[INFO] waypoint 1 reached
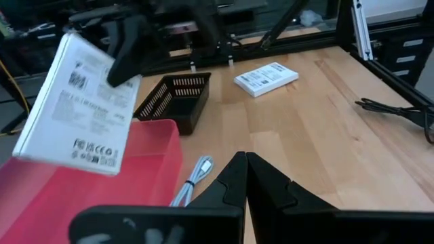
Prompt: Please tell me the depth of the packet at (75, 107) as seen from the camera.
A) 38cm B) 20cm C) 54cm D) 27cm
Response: B

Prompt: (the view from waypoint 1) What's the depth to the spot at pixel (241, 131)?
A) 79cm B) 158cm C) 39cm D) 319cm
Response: C

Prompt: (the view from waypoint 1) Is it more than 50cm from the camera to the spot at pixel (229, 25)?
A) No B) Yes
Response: B

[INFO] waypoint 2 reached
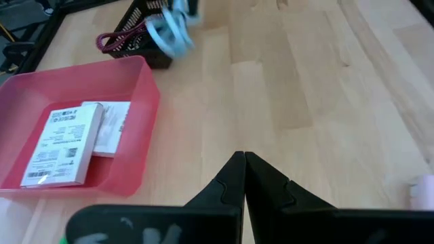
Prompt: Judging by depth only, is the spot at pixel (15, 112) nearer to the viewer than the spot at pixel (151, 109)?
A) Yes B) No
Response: B

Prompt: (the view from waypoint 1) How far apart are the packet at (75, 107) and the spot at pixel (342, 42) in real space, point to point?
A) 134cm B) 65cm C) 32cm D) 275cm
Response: B

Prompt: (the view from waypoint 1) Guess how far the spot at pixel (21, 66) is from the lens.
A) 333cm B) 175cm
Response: A

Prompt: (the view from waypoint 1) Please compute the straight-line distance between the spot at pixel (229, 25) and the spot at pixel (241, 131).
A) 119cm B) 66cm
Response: B

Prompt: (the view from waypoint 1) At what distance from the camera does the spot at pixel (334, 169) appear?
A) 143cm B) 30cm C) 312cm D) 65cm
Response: B

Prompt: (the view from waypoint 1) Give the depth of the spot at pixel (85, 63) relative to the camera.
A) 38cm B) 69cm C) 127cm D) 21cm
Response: D

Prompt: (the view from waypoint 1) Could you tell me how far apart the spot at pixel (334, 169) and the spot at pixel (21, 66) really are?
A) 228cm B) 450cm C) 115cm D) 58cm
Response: B

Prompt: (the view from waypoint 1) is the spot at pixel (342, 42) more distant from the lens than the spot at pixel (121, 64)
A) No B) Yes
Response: B

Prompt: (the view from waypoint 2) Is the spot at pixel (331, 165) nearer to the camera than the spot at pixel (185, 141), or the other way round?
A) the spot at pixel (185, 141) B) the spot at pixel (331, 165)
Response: B

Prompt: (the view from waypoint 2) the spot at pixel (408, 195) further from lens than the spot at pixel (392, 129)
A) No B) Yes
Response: A

